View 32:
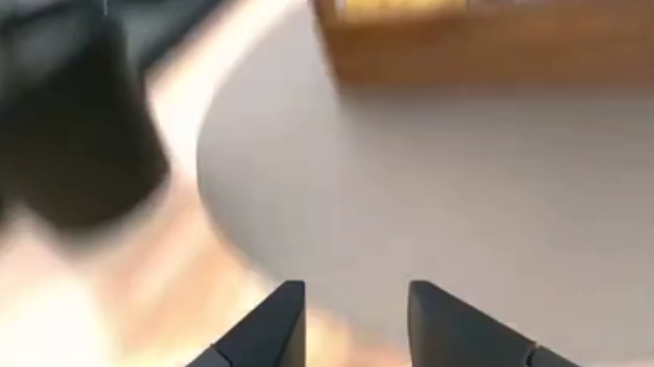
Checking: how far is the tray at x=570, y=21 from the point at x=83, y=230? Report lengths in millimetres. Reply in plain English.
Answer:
Straight line: 249 mm.
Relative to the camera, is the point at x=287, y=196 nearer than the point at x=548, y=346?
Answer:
no
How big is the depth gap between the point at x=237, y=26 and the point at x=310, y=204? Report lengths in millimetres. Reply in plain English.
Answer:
Just about 178 mm.
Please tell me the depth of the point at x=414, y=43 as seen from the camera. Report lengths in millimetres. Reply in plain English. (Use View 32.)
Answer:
264 mm or so.
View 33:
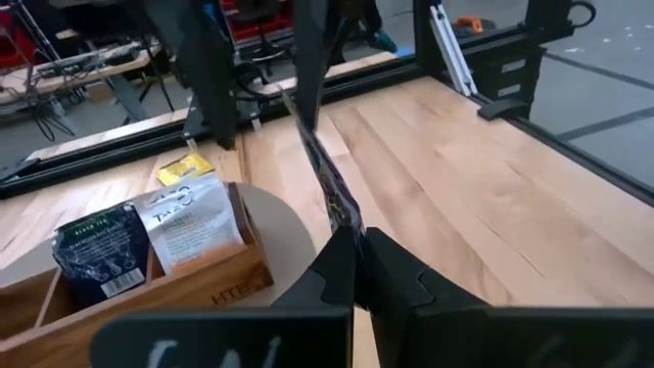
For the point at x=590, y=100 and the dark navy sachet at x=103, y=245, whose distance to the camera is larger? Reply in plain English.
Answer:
The point at x=590, y=100 is further.
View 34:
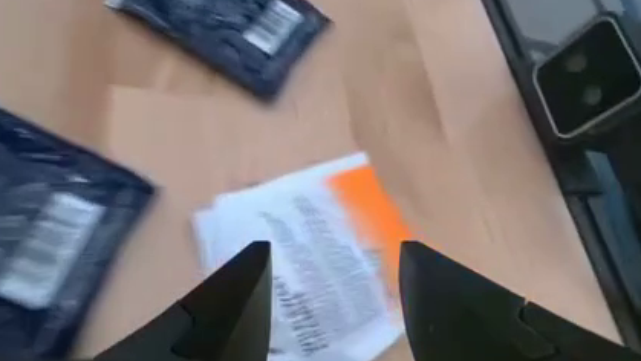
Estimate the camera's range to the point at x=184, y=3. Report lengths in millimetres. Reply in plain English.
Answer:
188 mm.
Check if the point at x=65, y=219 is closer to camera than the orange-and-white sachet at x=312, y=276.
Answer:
yes
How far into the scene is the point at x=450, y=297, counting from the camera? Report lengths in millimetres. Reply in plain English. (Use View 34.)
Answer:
Close to 79 mm.
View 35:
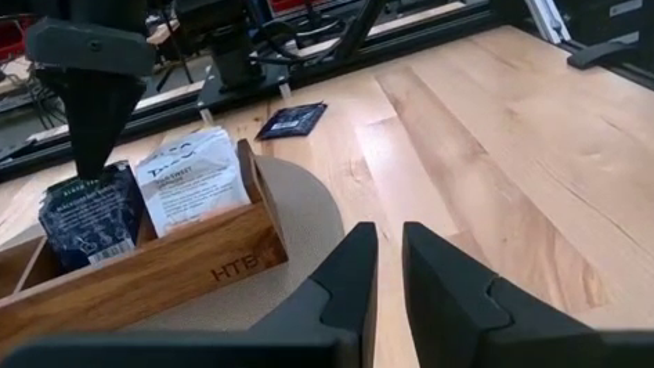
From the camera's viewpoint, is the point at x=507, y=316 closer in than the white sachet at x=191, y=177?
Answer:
yes
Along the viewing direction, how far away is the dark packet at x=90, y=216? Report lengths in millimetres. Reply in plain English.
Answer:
Roughly 318 mm from the viewpoint.
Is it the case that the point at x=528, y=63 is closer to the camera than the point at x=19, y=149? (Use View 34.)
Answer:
no
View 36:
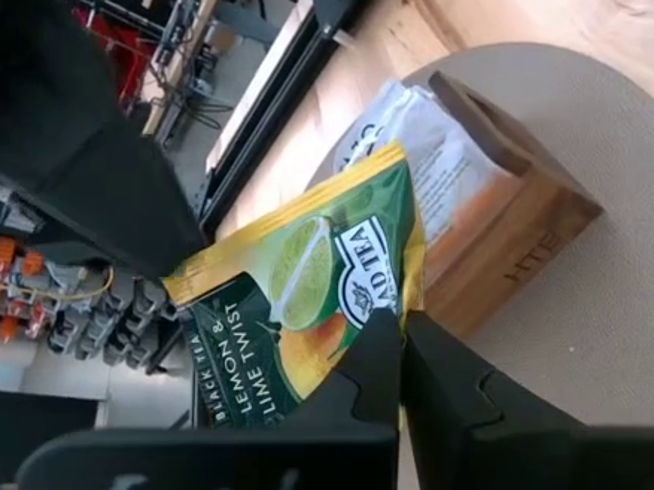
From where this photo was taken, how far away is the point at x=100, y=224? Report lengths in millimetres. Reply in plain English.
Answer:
119 mm.
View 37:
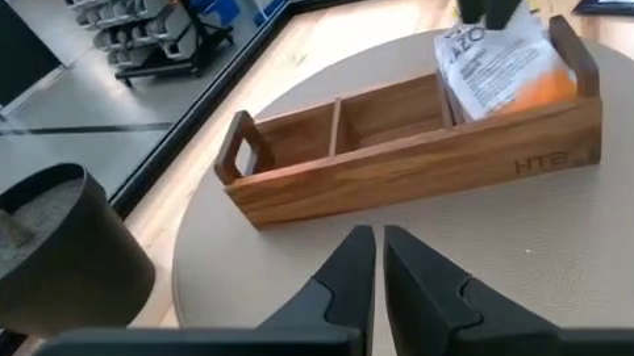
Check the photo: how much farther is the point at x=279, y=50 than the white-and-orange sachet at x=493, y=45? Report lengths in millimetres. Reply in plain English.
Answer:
Around 323 mm, I think.
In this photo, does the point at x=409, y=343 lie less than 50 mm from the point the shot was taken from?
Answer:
no
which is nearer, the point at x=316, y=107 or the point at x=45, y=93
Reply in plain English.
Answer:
That's the point at x=316, y=107.
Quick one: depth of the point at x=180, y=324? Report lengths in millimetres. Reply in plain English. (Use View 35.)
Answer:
It's about 285 mm away.
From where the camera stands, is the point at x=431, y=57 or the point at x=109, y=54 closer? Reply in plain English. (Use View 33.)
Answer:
The nearer one is the point at x=431, y=57.
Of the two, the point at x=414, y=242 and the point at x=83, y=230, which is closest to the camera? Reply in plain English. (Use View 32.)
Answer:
Pretty sure it's the point at x=414, y=242.
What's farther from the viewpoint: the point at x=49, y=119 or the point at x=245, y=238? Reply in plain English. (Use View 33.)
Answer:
That's the point at x=49, y=119.
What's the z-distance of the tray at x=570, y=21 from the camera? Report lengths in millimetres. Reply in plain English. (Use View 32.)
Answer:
Roughly 232 mm from the viewpoint.
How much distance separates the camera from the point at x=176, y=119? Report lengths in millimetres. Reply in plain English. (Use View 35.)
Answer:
It's 595 mm away.
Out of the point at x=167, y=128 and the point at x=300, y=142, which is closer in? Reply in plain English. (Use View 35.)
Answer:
It looks like the point at x=300, y=142 is nearer.
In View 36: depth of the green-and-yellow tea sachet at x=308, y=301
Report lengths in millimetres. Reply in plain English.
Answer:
About 118 mm from the camera.
